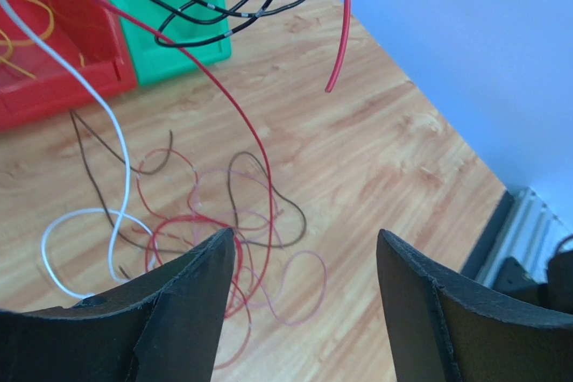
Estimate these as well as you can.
Which side of the fingers is the green plastic bin near (162, 62) on, and how far over?

left by 14.4 cm

Given the gripper's current pointing direction, how far ahead of the fingertips is the green plastic bin near (162, 62)?

roughly 23.8 cm

